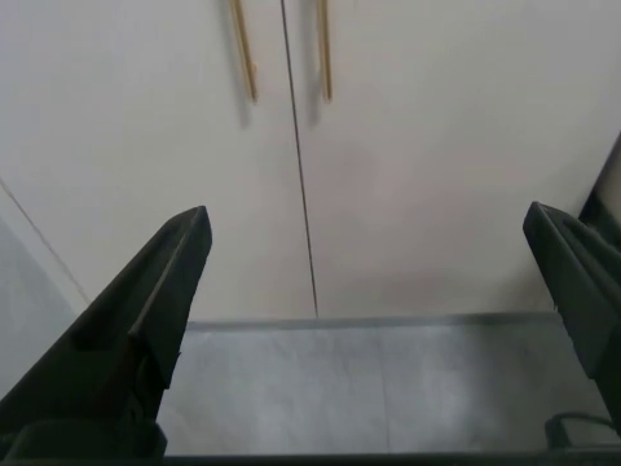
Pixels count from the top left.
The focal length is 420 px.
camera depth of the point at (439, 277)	0.667 m.
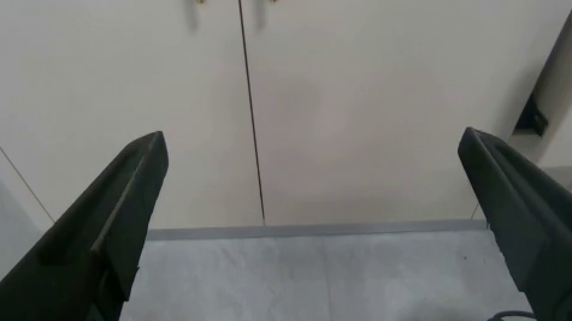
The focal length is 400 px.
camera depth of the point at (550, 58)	0.538 m.
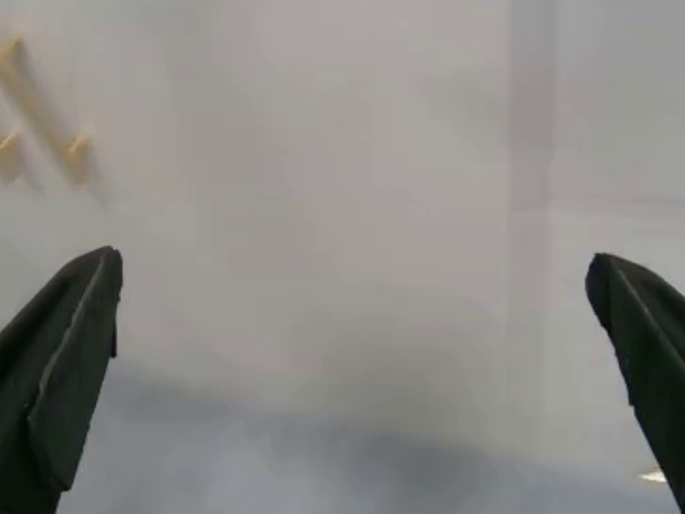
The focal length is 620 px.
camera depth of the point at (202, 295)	0.622 m.
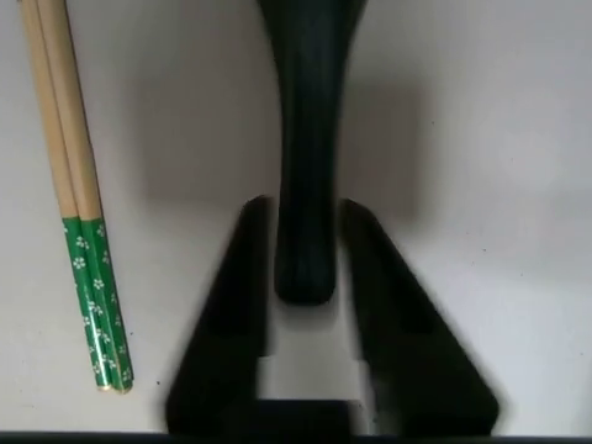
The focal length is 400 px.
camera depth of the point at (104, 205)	0.137 m.
